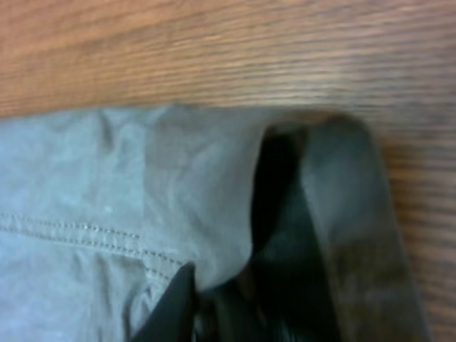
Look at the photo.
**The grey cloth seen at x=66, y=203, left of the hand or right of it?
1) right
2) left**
2) left

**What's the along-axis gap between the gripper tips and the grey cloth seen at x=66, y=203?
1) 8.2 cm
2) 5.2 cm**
2) 5.2 cm

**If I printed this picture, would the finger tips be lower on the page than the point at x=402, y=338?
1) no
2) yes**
1) no

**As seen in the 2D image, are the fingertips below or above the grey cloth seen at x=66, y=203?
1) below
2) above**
1) below

